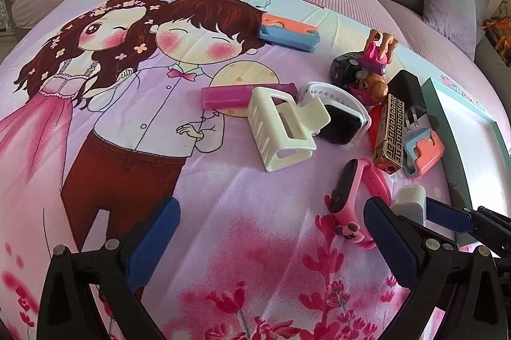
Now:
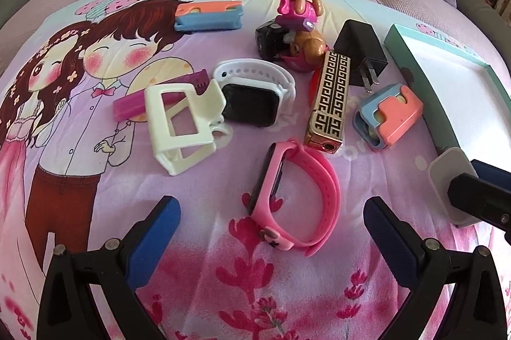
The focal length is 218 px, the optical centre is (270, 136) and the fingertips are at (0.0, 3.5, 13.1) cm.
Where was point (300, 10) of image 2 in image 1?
[381, 58]
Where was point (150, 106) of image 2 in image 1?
[264, 105]
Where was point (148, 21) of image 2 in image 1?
[227, 18]
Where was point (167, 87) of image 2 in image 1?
[273, 92]
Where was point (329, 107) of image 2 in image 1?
[394, 140]
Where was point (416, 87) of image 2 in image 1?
[440, 133]
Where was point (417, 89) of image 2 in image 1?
[441, 135]
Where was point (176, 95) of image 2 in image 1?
[278, 101]
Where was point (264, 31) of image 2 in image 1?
[344, 64]
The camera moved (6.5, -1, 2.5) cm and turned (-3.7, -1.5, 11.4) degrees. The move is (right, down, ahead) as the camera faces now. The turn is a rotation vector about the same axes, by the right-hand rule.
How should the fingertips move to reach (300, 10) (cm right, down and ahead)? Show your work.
Match in image 1: (381, 58)
Lens distortion: too large to triangulate
Estimated depth ~ 13.4 cm
Right of the camera ~ 2.2 cm
Down from the camera ~ -8.9 cm
From the fingertips = (right, down, depth) - fingertips = (2.2, -8.9, 13.4) - (0.0, 3.5, 13.1) = (2.2, -12.4, 0.3) cm
Is that point where the fingertips would close? no
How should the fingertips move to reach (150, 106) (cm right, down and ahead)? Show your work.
Match in image 1: (264, 105)
Lens distortion: too large to triangulate
Estimated depth ~ 11.1 cm
Right of the camera ~ -6.9 cm
Down from the camera ~ -1.7 cm
From the fingertips = (right, down, depth) - fingertips = (-6.9, -1.7, 11.1) - (0.0, 3.5, 13.1) = (-6.9, -5.2, -2.0) cm
Is that point where the fingertips would close? no
